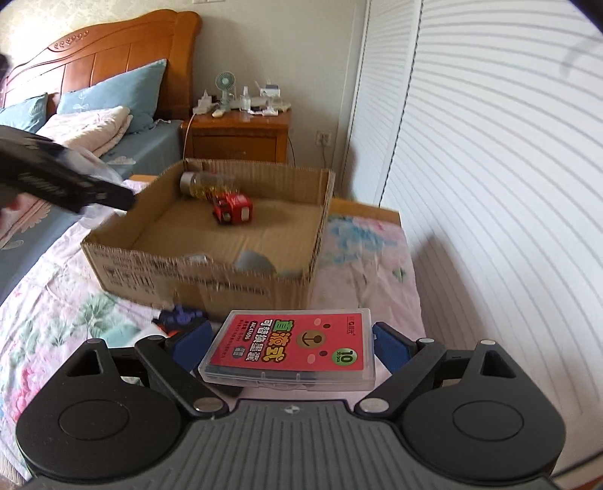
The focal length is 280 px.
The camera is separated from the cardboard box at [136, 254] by 24 cm.
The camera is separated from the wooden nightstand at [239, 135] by 111 cm.
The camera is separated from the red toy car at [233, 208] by 37 cm.
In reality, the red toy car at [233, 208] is 6 cm wide.
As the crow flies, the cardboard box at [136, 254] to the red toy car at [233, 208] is 17 cm.
